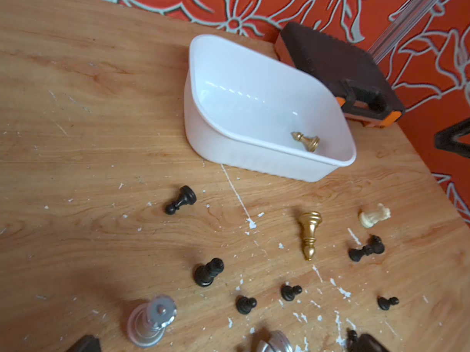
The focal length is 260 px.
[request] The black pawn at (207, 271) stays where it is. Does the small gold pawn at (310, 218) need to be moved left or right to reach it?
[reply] Left.
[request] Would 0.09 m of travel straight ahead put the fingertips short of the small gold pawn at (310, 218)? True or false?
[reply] True.
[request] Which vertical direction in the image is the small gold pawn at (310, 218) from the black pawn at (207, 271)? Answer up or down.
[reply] Up.
